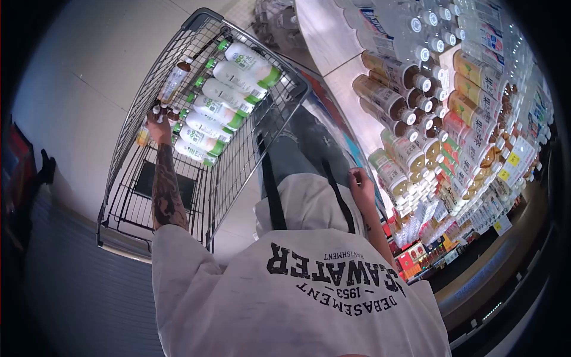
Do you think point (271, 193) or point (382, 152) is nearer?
point (271, 193)

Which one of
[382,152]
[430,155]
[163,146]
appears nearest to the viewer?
[163,146]

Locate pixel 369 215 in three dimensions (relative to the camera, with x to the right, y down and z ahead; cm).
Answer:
(24.1, 8.8, 46.8)

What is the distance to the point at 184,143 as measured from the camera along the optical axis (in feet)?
2.365

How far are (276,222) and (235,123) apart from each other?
46.6 centimetres

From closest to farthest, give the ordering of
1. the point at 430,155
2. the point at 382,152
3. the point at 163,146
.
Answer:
the point at 163,146 → the point at 430,155 → the point at 382,152

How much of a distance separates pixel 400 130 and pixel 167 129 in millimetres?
657

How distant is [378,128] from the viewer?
576mm

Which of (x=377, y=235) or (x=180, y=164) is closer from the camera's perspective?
(x=377, y=235)

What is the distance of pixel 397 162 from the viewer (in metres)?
0.595

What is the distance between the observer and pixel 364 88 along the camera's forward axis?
0.387 meters

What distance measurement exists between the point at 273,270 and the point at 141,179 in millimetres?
670

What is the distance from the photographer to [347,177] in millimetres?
568

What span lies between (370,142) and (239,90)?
0.514 m

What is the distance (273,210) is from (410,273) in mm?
4438

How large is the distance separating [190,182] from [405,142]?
0.884 metres

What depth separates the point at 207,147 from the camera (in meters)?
0.769

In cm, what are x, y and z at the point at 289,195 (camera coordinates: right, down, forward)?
(1.5, 2.9, 44.6)

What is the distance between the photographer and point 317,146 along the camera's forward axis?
717 millimetres

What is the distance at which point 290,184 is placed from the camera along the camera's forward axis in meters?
0.462

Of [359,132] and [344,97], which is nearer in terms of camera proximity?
[344,97]

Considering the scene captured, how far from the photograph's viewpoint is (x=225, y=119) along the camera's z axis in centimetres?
67.0

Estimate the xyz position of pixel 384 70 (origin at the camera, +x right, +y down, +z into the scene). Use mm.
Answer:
(235, -263, 318)
